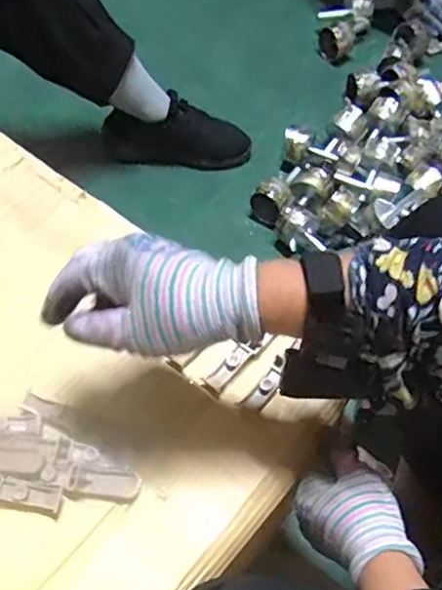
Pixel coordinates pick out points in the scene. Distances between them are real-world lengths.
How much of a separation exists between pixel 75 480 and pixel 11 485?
4.7cm

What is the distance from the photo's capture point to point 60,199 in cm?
60.1

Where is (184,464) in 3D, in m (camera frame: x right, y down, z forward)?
(-0.028, 0.133, 0.433)

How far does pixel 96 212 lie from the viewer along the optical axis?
584 millimetres

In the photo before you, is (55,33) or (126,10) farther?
(126,10)

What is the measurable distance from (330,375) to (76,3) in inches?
28.74

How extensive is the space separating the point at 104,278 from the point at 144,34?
1.176 m

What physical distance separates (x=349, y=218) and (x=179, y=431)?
0.569 meters

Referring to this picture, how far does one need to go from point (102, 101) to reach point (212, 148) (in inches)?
7.18

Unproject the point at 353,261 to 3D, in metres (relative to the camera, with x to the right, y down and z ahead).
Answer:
(0.077, -0.017, 0.336)

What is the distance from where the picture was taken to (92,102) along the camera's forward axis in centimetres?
95.6

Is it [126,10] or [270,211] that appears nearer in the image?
[270,211]

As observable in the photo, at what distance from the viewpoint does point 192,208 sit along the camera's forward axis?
1.063m

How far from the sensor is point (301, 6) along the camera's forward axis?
1222mm

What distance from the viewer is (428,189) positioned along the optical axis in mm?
904

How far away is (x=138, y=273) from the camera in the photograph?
35.0 centimetres

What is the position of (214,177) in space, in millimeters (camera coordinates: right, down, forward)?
(-10, -192, 1027)

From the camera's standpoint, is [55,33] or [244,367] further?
[55,33]

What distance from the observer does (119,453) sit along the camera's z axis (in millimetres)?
434

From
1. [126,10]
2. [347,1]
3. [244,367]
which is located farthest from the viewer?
[126,10]

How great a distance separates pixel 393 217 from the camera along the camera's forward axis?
0.899 metres

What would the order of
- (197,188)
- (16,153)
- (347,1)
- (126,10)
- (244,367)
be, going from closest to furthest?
1. (244,367)
2. (16,153)
3. (197,188)
4. (347,1)
5. (126,10)

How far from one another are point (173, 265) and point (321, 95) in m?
1.022
